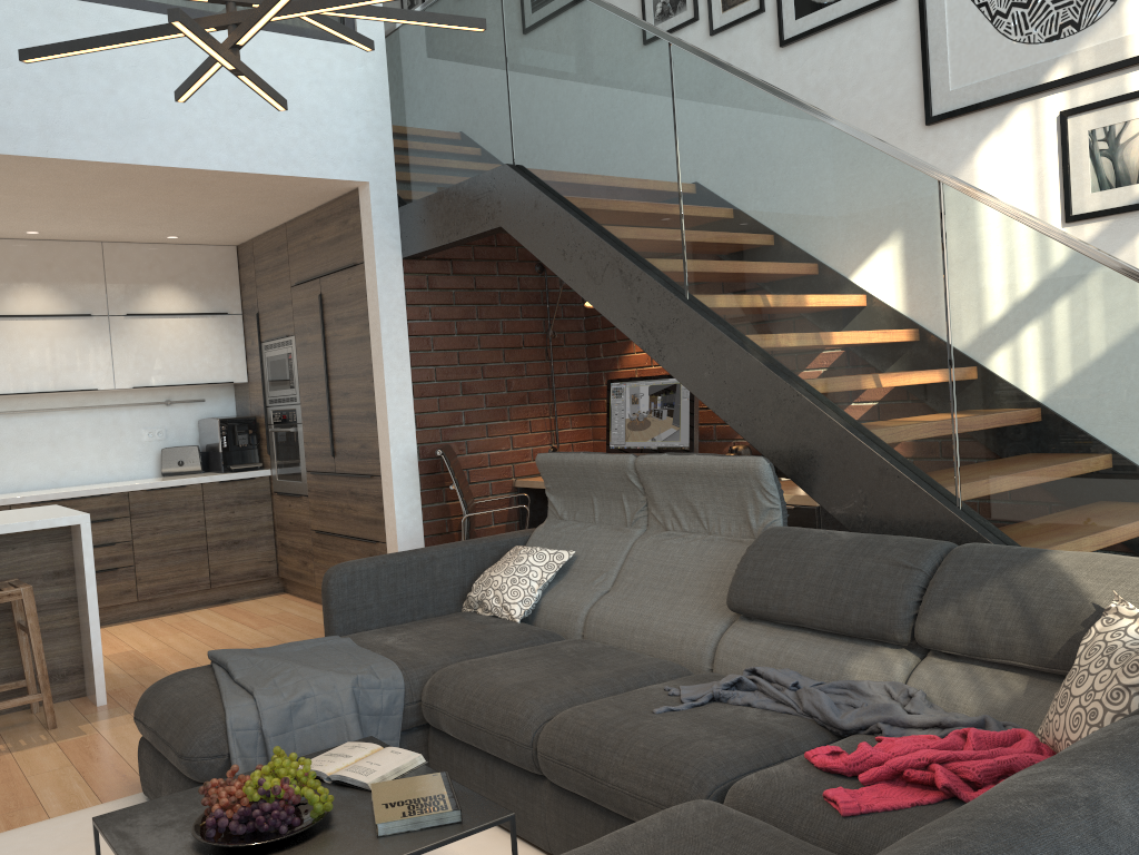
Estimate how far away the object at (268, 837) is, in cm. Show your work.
Edges: (191, 828), (327, 816)
Real span ≈ 29.5 cm
Span in pixels = √((327 − 191)² + (828 − 816)²) = 137 px
Focal length ≈ 990 px
Distance from the camera = focal length × real span ÷ span in pixels = 990 × 29.5 ÷ 137 = 213.2 cm
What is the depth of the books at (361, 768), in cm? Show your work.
Edges: (311, 767), (424, 758)
Real span ≈ 28.2 cm
Span in pixels = √((424 − 311)² + (767 − 758)²) = 113 px
Distance from the camera = focal length × real span ÷ span in pixels = 990 × 28.2 ÷ 113 = 247.1 cm
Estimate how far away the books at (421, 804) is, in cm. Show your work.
Edges: (373, 810), (455, 795)
Real span ≈ 18.4 cm
Span in pixels = √((455 − 373)² + (810 − 795)²) = 83 px
Distance from the camera = focal length × real span ÷ span in pixels = 990 × 18.4 ÷ 83 = 219.5 cm
